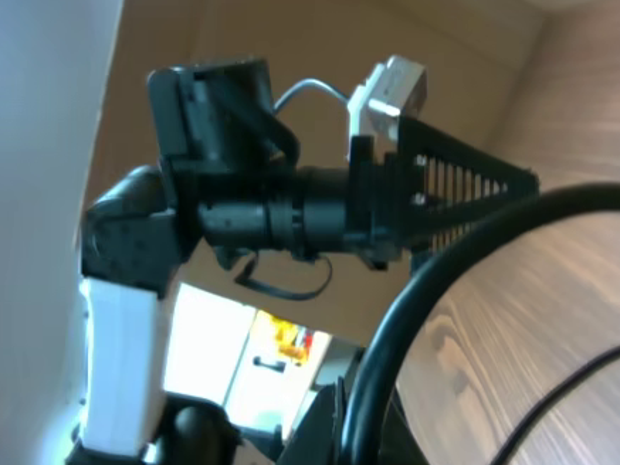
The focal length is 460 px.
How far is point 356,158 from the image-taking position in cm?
25.3

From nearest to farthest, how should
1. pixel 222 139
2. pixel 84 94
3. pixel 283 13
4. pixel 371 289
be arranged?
pixel 222 139
pixel 283 13
pixel 371 289
pixel 84 94

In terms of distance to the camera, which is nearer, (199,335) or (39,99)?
(39,99)

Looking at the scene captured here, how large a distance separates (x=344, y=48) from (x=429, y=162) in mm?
685

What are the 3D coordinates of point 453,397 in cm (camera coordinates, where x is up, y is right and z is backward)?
(-26.7, 23.2, -71.7)

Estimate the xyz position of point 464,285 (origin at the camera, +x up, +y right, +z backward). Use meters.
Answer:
(-0.096, 0.279, -0.803)

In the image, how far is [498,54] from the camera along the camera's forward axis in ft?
2.759

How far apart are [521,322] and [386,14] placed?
586 mm

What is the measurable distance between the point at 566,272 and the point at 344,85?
1.723ft

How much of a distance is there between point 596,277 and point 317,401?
53.1cm

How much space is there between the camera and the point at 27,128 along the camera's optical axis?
2.249 metres

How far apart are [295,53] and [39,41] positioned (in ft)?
5.877

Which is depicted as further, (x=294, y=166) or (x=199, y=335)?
(x=199, y=335)

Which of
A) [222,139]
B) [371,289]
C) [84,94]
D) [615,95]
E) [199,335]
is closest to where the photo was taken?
[222,139]

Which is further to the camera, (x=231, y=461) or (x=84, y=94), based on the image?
(x=84, y=94)

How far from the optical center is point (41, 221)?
2395mm

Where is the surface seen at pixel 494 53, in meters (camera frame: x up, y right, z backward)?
(0.340, 0.349, -0.840)

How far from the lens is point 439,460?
0.701 m

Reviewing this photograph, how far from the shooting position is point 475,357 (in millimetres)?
690

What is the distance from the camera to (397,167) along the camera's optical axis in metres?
0.230

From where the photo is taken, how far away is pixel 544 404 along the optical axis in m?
0.508

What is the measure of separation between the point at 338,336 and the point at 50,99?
1901mm

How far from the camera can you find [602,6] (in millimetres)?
659
